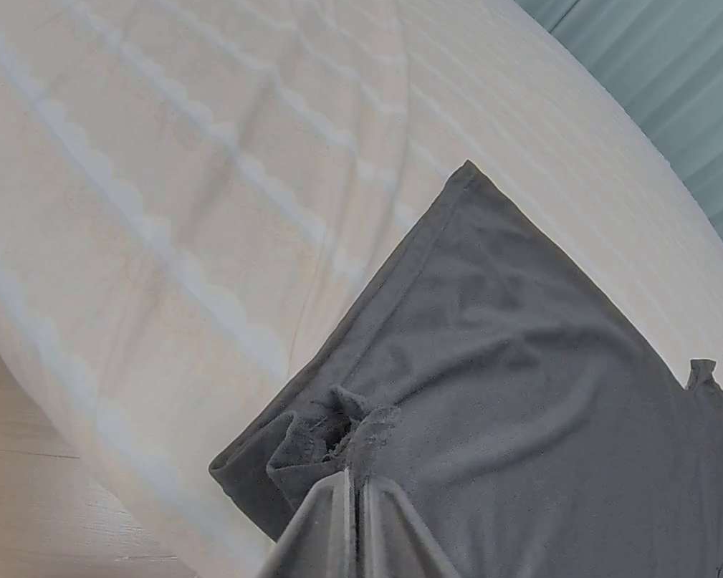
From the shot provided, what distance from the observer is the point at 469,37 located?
0.534 metres

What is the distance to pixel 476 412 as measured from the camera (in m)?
0.212

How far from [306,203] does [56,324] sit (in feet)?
0.511

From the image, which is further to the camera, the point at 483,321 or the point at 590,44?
the point at 590,44

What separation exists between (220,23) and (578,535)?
50.1cm

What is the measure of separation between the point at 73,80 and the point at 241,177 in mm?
142

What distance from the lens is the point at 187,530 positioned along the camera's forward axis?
5.59 inches

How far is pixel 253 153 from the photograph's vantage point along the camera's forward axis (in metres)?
0.229

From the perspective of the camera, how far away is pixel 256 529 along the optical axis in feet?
0.485

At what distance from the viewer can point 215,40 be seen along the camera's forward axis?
26.4 cm

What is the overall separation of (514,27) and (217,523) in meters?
1.070

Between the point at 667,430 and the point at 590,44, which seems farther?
the point at 590,44

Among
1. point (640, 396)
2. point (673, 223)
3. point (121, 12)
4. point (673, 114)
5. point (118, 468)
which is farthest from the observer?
point (673, 114)

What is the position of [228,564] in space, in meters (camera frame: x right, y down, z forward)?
(-0.062, 0.129, 0.142)

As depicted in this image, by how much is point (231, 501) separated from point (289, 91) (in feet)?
0.922

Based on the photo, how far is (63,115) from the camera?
17.8cm

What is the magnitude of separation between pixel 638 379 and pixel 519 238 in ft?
0.623

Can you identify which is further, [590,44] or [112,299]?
[590,44]

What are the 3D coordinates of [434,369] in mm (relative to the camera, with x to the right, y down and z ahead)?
(42, 47, 210)

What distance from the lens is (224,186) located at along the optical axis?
0.687 ft

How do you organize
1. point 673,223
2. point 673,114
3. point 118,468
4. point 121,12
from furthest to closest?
point 673,114 > point 673,223 > point 121,12 > point 118,468

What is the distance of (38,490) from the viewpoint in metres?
0.371

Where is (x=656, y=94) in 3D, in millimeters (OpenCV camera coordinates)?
(1086, -723, 1049)
